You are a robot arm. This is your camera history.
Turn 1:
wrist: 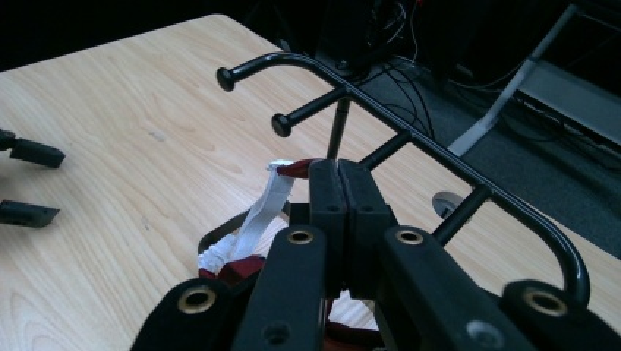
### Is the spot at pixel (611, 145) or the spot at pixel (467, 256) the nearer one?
The spot at pixel (467, 256).

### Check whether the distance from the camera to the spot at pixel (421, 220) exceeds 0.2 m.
Yes.

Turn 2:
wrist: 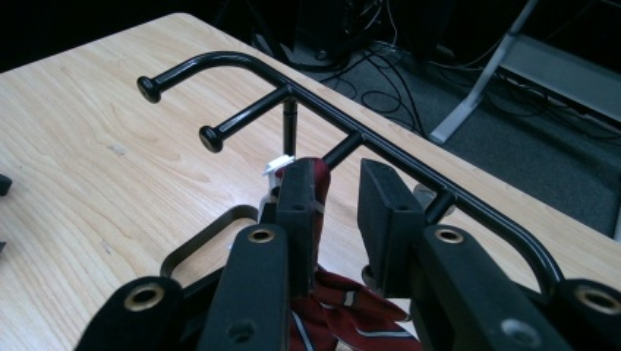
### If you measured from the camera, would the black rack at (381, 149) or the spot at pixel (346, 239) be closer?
The black rack at (381, 149).

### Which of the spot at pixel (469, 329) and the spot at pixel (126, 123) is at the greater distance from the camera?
The spot at pixel (126, 123).

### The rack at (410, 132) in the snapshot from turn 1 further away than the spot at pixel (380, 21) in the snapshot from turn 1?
No.

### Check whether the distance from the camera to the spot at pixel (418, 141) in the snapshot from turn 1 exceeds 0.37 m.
No.

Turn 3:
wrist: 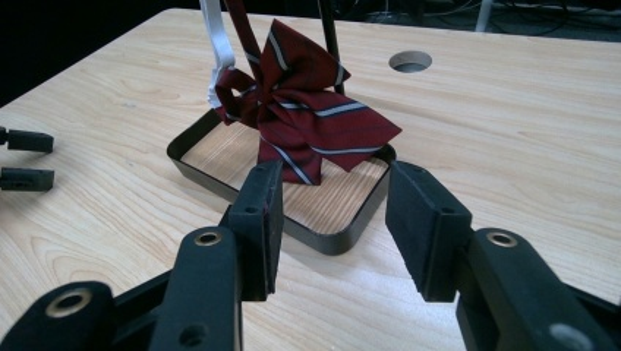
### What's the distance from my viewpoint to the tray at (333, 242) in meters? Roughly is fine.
Roughly 0.22 m.

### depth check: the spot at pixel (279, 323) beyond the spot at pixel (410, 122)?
No.

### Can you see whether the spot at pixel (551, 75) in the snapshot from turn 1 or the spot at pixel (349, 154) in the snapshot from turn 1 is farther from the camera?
The spot at pixel (551, 75) in the snapshot from turn 1.

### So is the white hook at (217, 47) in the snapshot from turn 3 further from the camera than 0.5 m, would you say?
No.

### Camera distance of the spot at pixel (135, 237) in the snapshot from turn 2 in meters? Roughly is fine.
Roughly 0.30 m.

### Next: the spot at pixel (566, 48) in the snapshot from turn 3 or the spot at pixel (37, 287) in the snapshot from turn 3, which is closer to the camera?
The spot at pixel (37, 287) in the snapshot from turn 3.

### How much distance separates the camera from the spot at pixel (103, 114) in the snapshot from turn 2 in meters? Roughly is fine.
Roughly 0.40 m.

